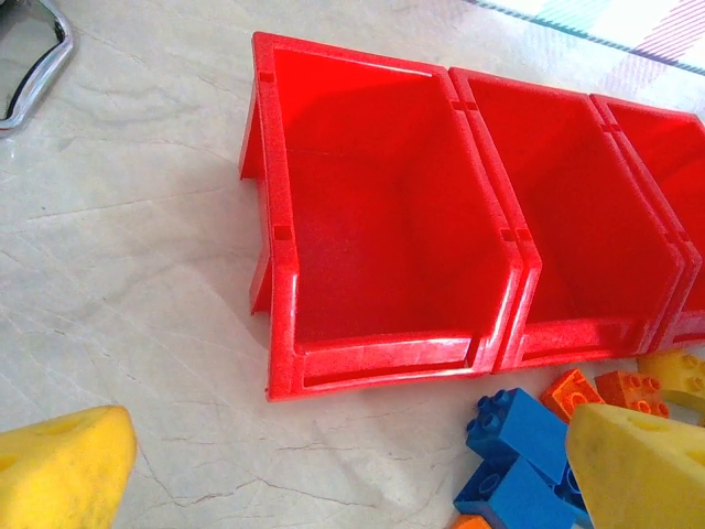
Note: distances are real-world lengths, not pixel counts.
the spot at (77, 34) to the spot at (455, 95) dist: 253 millimeters.
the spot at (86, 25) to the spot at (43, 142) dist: 107 millimeters.
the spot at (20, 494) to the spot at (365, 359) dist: 150 millimeters.
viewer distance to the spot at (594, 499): 85 millimeters.
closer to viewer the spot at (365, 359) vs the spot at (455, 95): The spot at (365, 359).
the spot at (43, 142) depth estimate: 243 millimeters.
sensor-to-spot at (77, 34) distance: 287 millimeters.
